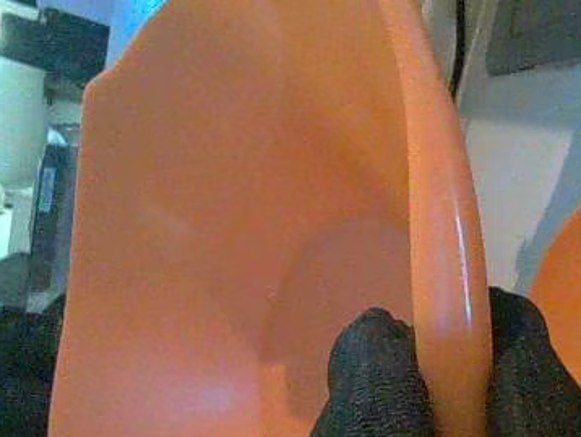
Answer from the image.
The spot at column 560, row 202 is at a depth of 29.2 cm.
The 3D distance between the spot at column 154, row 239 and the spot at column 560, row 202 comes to 18.2 cm.
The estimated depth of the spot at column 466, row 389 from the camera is 7.0 cm.
